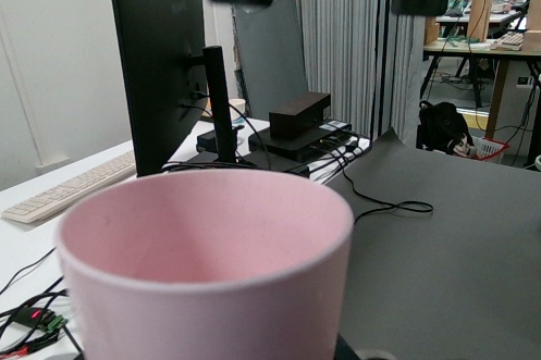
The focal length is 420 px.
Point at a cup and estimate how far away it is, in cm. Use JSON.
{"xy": [210, 286], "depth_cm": 7.3}
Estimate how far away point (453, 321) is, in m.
0.592
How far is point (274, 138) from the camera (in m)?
1.159
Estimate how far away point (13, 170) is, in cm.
212.4
